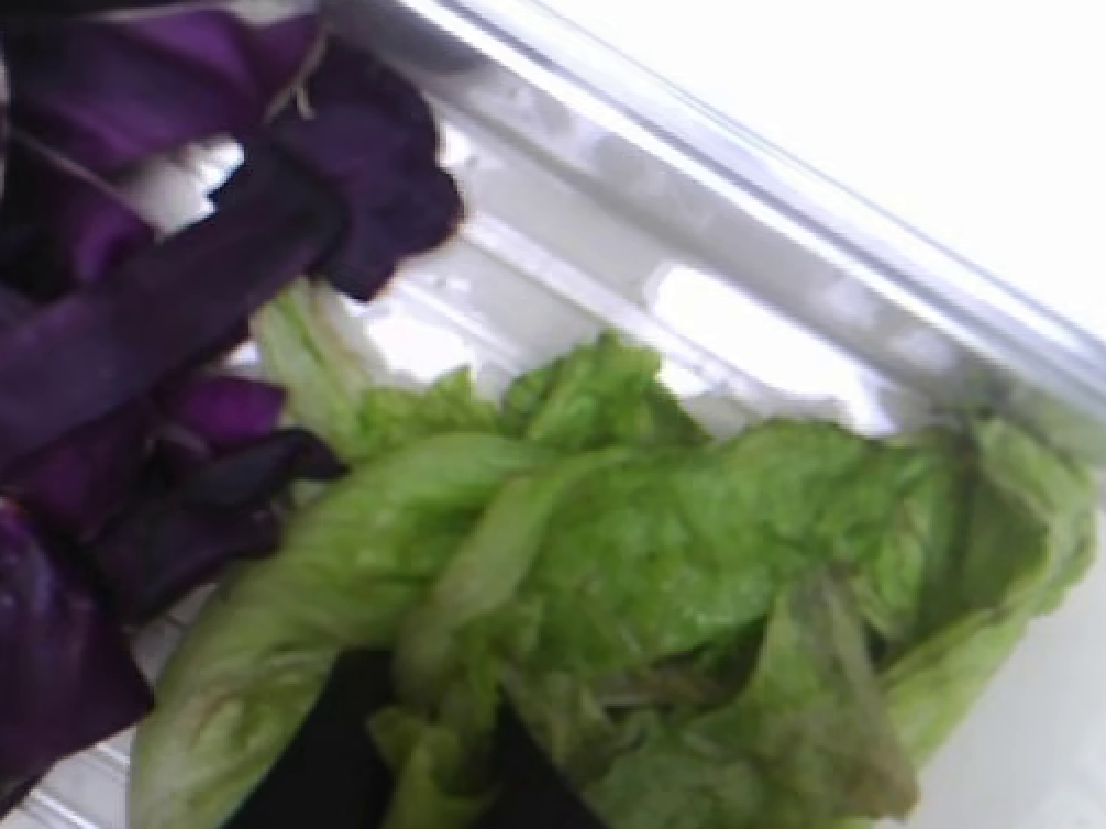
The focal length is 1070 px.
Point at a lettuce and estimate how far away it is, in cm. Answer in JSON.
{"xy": [632, 588], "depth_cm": 11.3}
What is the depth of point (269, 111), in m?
0.120
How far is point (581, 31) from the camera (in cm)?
12.0
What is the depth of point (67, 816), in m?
0.154
